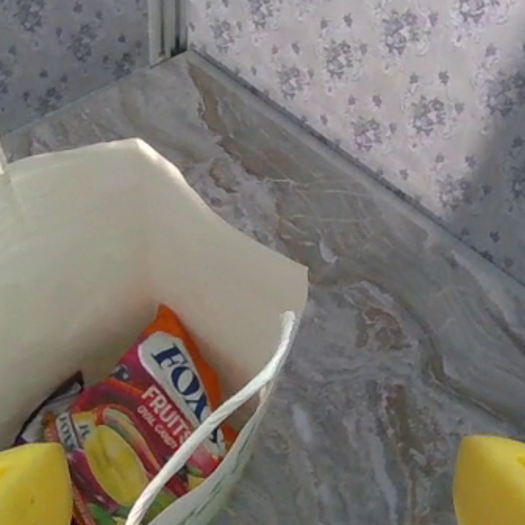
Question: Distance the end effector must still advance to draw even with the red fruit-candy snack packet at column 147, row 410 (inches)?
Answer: roughly 9.4 inches

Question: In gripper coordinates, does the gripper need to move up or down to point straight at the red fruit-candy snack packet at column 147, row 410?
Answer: down

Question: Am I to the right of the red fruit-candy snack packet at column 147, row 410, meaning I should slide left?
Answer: yes

